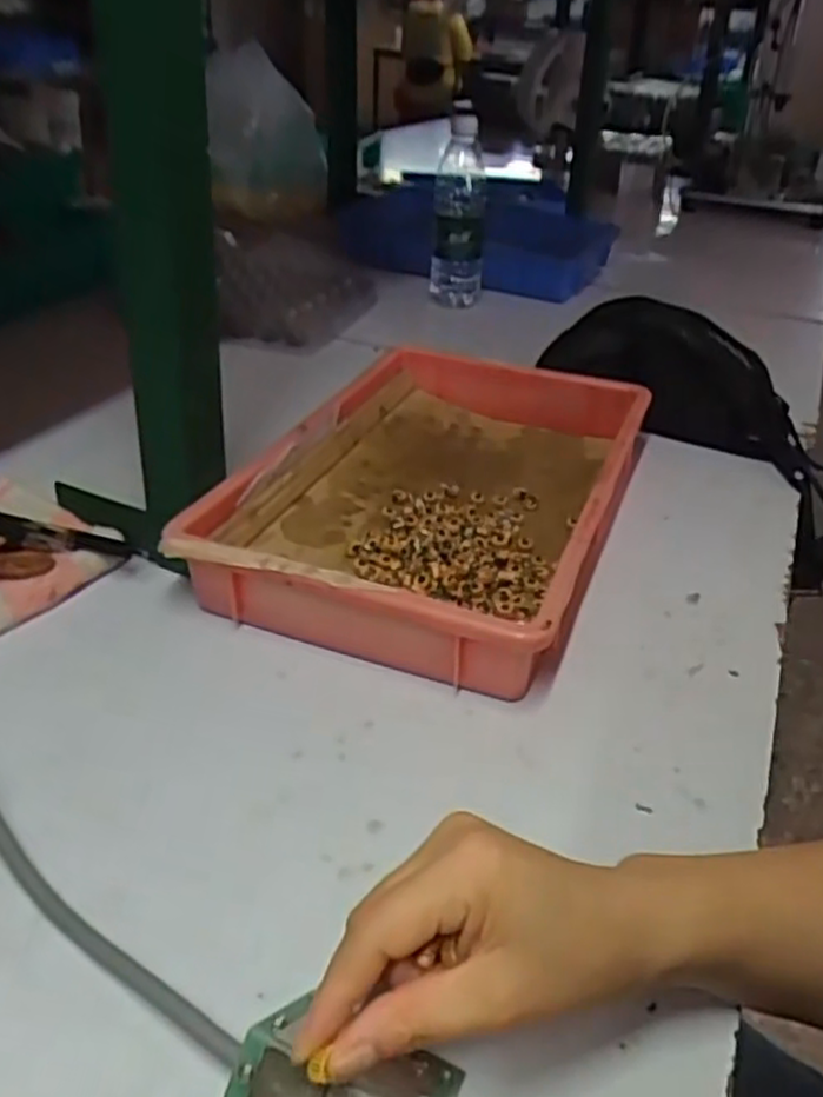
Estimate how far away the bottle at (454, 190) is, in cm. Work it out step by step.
Opposite edges: (466, 100), (454, 307)
Real size ≈ 26.0 cm
Size in pixels = √((466 - 454)² + (307 - 100)²) = 207 px
Focal length ≈ 840 px
Distance from the camera = focal length · real size / size in pixels = 840 · 26.0 / 207 = 105.5 cm
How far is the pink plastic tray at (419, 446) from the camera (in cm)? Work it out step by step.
Opposite edges: (175, 516), (571, 634)
Real size ≈ 31.0 cm
Size in pixels = √((571 - 175)² + (634 - 516)²) = 413 px
Distance from the camera = focal length · real size / size in pixels = 840 · 31.0 / 413 = 63.1 cm
